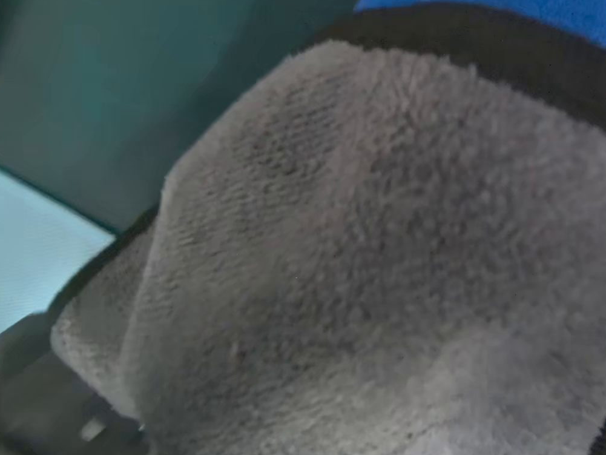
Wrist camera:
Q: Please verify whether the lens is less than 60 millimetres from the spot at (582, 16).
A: No
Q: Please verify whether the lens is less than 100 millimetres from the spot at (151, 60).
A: No
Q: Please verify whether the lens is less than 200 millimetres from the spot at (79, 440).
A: Yes
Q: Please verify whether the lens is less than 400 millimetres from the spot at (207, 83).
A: Yes
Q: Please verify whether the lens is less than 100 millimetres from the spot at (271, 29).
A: No
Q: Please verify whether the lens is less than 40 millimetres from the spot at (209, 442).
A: No
